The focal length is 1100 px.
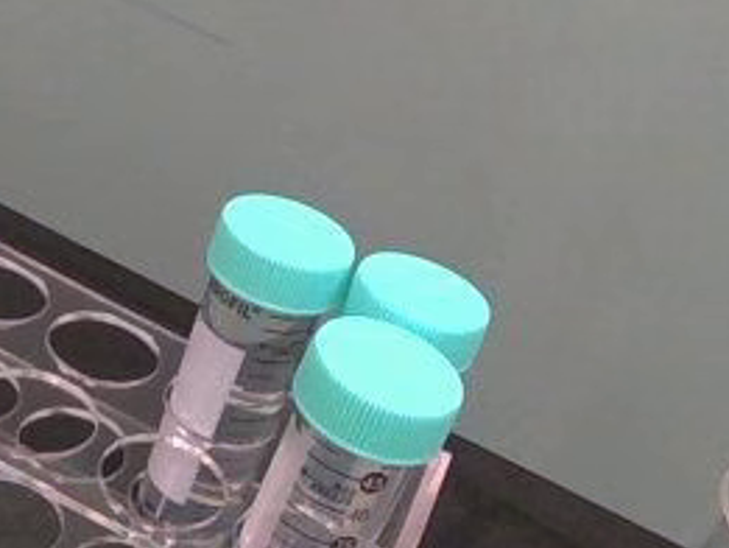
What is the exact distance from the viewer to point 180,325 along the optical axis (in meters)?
0.427

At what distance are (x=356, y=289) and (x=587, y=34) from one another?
512 mm

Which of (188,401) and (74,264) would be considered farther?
(74,264)

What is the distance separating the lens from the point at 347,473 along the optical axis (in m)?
0.225

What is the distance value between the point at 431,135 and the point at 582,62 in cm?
11.6

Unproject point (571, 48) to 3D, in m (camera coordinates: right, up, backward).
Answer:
(0.137, 0.149, -0.724)

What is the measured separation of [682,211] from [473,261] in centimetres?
15.2

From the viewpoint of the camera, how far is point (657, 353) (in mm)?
797

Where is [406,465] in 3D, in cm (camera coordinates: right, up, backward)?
(0.8, -3.8, -22.2)

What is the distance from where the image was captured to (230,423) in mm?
268

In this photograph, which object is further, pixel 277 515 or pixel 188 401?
pixel 188 401

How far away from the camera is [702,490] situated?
0.833 m

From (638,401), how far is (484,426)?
0.392 ft

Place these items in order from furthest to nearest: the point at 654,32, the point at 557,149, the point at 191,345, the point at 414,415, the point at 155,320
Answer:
1. the point at 557,149
2. the point at 654,32
3. the point at 155,320
4. the point at 191,345
5. the point at 414,415

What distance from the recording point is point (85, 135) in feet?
2.773

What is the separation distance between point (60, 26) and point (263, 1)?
165 mm

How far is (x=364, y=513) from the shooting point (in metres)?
0.229

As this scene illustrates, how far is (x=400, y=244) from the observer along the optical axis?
2.675 feet

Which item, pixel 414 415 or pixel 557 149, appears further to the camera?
pixel 557 149

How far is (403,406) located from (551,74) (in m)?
0.554

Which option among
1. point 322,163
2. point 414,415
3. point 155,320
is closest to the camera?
point 414,415

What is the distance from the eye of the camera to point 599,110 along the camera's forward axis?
2.413 ft

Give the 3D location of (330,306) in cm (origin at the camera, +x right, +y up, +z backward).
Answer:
(-0.8, -0.7, -25.7)
